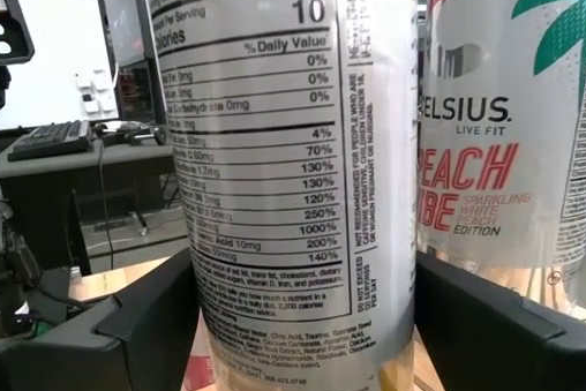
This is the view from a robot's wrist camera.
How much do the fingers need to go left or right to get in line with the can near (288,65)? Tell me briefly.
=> Roughly 0.8cm left for the can near (288,65).
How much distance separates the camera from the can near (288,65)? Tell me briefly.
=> I'd estimate 6.1cm.
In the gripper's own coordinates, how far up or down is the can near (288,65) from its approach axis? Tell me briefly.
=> Estimate: 5.5cm up.
